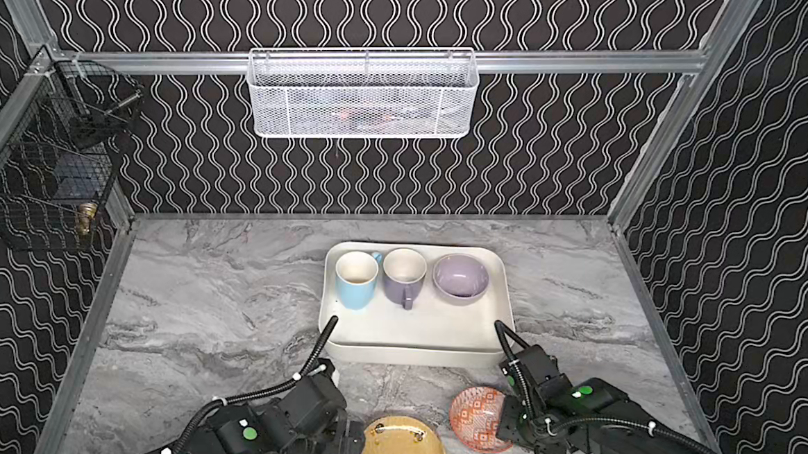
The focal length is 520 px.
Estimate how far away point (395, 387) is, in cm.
95.9
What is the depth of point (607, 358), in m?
1.00
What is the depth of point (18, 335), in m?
0.87
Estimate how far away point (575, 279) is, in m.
1.12
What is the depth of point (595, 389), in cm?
62.4
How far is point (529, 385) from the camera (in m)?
0.69
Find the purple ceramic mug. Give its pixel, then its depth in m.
(405, 267), 1.084 m
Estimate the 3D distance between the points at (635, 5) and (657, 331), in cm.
63.5
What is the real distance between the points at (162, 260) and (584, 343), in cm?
90.3
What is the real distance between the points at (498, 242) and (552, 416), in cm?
62.3
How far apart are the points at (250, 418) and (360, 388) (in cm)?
39.6
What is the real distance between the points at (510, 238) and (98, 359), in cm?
90.9
